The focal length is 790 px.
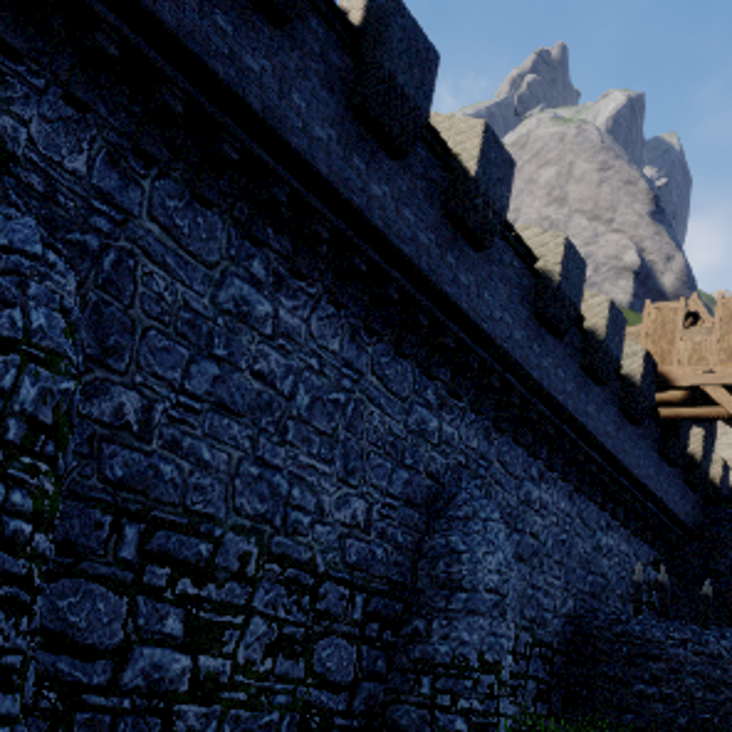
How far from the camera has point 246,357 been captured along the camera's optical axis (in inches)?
431

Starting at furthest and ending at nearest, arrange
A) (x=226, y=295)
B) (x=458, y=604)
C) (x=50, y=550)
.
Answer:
(x=458, y=604) > (x=226, y=295) > (x=50, y=550)

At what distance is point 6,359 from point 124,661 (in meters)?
4.26

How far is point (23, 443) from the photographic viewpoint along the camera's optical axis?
6566 mm

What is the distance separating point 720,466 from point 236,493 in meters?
24.1

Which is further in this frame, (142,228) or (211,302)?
(211,302)

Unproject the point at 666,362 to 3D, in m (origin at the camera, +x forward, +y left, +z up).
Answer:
(23.15, -8.28, -0.04)

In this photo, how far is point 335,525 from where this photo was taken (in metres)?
12.4

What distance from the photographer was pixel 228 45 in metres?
10.3

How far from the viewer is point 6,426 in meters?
6.44

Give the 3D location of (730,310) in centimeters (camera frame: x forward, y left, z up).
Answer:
(2279, -975, 134)

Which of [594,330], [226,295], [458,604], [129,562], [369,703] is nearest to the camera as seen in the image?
[129,562]

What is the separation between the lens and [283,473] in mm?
11456

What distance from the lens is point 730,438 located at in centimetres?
3210

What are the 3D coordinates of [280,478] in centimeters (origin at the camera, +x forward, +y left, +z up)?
(1140, 127, -167)

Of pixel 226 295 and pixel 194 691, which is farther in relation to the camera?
pixel 226 295

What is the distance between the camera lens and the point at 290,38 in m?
11.3

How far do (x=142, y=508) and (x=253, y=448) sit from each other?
2.10 meters

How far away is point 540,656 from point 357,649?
7.80 m

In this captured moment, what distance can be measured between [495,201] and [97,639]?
34.1 ft

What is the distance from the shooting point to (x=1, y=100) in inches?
322

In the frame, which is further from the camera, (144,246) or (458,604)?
(458,604)

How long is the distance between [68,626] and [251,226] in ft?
18.9
